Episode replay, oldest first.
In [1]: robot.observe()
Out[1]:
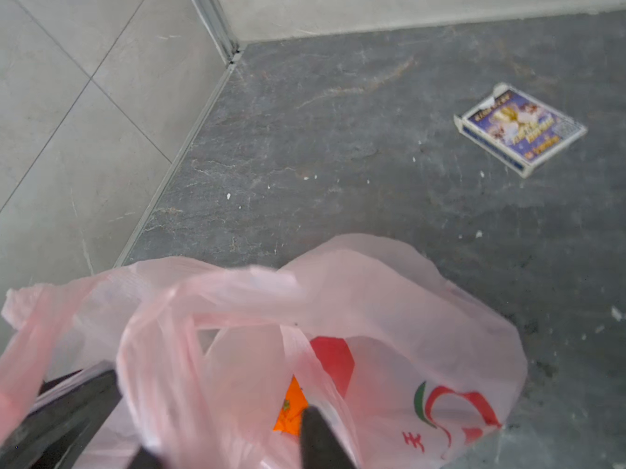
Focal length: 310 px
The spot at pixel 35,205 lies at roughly 17 in from the camera.
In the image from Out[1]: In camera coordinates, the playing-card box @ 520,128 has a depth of 15 in.
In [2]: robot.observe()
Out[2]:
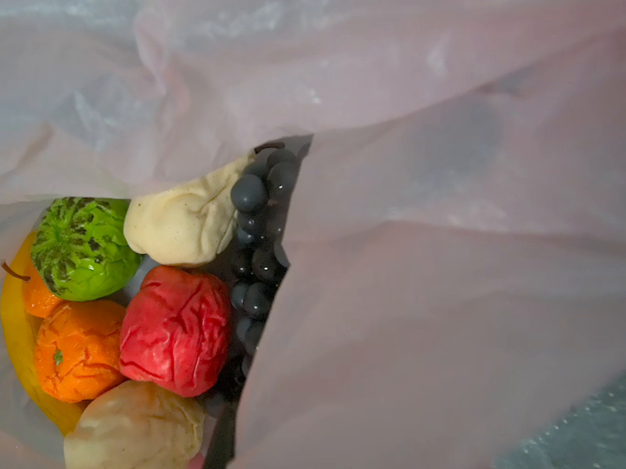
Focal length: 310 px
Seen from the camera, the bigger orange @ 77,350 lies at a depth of 7 in.
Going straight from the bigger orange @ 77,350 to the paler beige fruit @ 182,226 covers 4 in.
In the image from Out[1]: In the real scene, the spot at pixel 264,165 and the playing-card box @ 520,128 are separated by 12 in, point to point.
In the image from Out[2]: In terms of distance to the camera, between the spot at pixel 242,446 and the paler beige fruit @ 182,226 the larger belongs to the paler beige fruit @ 182,226.
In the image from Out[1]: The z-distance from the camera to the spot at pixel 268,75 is 23 in.
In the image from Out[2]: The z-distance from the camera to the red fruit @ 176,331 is 6 in.
